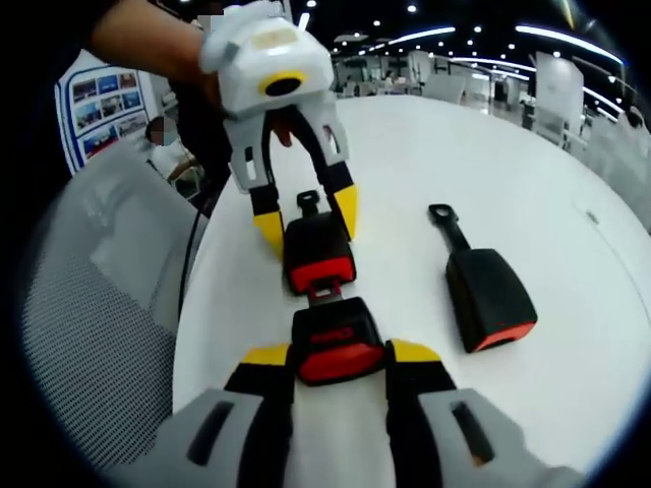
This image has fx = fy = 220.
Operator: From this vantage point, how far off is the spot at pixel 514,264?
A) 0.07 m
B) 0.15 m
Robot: B
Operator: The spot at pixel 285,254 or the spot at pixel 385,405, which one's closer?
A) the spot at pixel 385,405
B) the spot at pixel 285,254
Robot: A
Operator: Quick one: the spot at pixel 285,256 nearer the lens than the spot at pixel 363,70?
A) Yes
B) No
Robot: A
